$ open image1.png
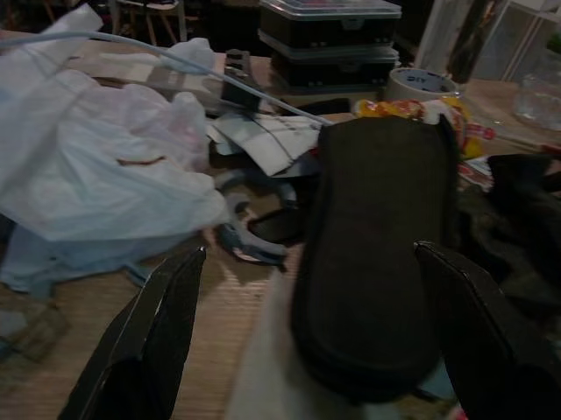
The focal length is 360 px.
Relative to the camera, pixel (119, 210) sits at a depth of 7.7 inches.
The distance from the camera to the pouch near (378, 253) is 7.2 inches.
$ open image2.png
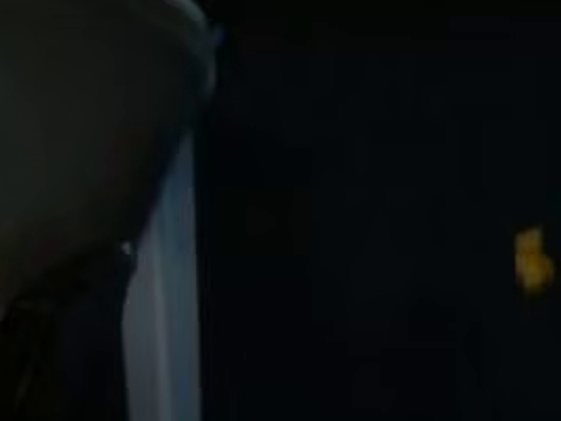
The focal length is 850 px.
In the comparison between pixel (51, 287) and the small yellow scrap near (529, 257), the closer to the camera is pixel (51, 287).
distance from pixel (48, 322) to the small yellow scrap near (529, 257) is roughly 25.8 inches
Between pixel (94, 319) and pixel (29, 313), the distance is 0.3 inches.
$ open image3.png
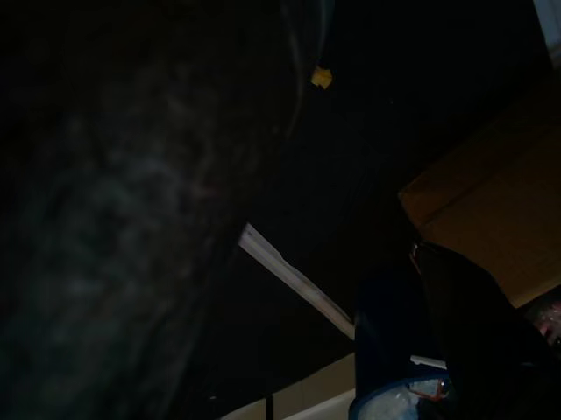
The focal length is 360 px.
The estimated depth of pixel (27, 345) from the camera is 2.6 inches.
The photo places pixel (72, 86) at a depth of 3.4 inches.
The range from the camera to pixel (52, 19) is 3.4 inches.
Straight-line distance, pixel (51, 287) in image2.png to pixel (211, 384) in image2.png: 25.7 inches.
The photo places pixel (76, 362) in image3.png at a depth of 2.8 inches.
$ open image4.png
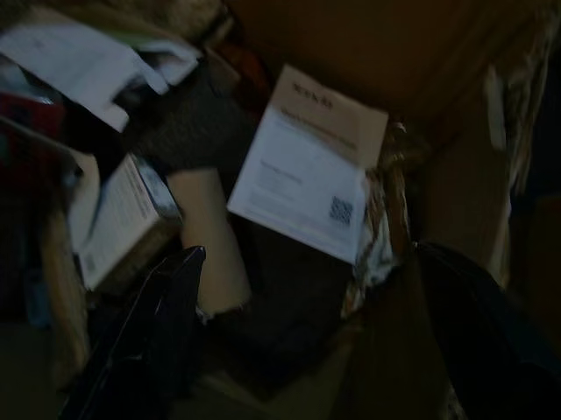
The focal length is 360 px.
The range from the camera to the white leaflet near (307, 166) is 9.6 inches.
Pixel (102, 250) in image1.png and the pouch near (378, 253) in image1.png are 6.1 inches apart.
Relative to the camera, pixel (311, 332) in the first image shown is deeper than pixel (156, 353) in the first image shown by 2.9 inches.
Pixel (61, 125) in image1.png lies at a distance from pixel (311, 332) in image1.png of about 7.7 inches.
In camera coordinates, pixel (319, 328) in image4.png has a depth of 9.1 inches.
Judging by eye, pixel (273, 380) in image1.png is 6.6 inches from the camera.
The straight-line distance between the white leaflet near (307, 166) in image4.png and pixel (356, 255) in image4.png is 2.7 inches.
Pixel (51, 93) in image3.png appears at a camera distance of 3.3 inches.
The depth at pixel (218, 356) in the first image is 7.1 inches.
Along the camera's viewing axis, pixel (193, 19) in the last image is 9.9 inches out.
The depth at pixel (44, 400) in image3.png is 2.6 inches.
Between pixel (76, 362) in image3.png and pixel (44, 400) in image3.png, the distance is 0.3 inches.
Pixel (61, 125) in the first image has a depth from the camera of 8.7 inches.
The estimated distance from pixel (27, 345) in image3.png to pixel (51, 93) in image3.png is 2.2 inches.
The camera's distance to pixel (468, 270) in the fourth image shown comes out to 3.3 inches.
